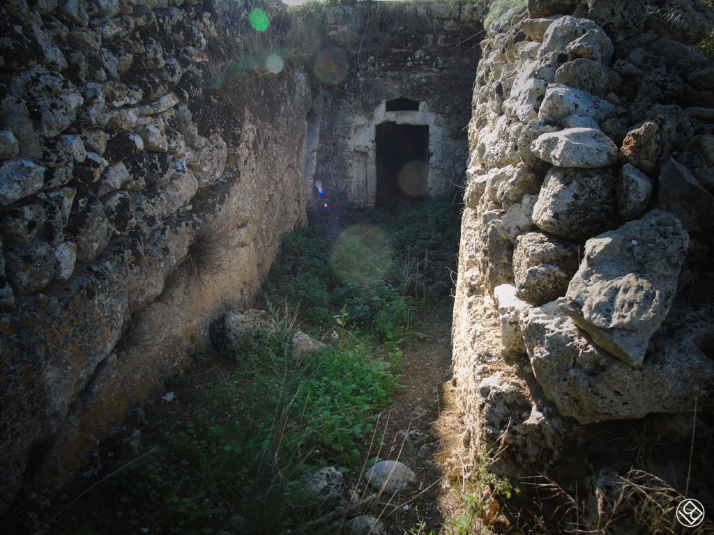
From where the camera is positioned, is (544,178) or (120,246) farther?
(120,246)

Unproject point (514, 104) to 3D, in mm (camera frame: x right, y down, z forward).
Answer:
(992, -1027, 2982)

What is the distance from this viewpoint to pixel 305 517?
7.70 ft

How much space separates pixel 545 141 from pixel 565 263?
2.02ft

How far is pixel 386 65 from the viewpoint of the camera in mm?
7969

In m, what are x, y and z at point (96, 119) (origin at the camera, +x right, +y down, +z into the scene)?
(-1.69, -0.96, 3.08)

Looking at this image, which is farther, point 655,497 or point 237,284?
point 237,284

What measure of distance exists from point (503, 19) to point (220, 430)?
4531mm

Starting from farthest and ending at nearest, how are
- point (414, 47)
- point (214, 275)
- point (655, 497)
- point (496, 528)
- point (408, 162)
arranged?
point (408, 162) > point (414, 47) > point (214, 275) > point (496, 528) > point (655, 497)

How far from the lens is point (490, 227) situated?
2.68 m

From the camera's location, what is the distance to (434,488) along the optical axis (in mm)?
2633

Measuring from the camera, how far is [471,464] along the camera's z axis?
2.47 metres

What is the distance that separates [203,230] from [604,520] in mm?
3510

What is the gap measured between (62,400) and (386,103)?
7.06 meters

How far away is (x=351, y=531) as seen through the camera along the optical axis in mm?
2316

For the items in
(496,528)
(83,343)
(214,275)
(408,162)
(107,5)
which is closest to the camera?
(496,528)

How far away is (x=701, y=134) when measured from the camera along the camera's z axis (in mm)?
2152

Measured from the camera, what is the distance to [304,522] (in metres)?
2.29

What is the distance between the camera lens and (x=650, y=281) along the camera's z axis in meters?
1.76

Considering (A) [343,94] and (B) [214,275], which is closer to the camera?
(B) [214,275]

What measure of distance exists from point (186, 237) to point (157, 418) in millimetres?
1416

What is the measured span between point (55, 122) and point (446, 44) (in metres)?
6.59

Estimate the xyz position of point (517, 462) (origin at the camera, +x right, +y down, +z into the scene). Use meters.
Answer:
(0.69, 0.84, 2.05)
